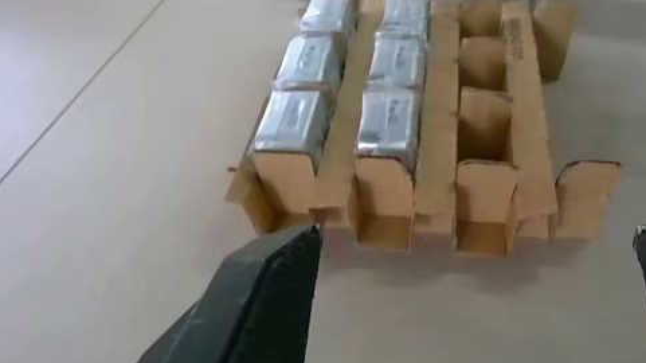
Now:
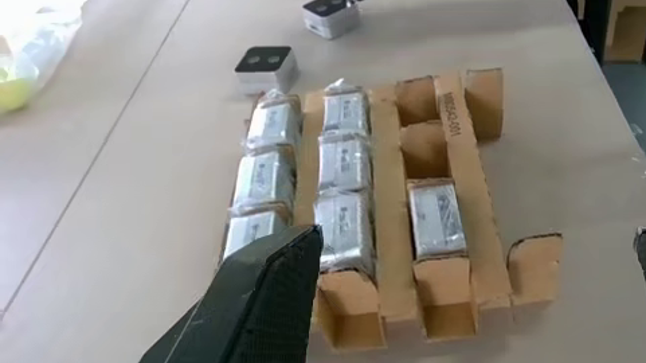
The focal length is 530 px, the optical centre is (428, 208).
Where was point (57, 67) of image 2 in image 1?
out of view
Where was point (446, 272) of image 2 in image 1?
[490, 182]
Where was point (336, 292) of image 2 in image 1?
[370, 184]
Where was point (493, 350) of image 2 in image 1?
[522, 275]
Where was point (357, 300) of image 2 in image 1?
[389, 200]
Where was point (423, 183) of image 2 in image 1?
[480, 93]
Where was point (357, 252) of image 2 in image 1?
[403, 145]
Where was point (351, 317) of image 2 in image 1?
[378, 218]
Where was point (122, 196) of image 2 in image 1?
[160, 67]
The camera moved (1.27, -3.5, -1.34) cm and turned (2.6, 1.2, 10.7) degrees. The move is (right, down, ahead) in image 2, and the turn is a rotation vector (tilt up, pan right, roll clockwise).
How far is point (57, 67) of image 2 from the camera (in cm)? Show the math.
Match in image 1: out of view, so can't triangulate
Depth by eye ≈ 49.7 cm
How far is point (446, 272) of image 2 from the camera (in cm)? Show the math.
Match in image 1: (490, 182)
Lens distortion: small
With the camera's turn undone = (490, 182) rotated by (-2.6, -1.2, -10.7) degrees = (475, 196)
Parallax in y = 196 − 272 = -76 px
Pixels from centre = 196 − 208 = -12 px
Depth = (focal length × move down − pixels from centre × move ahead) ÷ parallax = (530 × (-3.5) − (-12) × (-1.34)) ÷ (-76) = (-1855 − 16.08) ÷ (-76) = -1871.08 ÷ (-76) = 24.6 cm
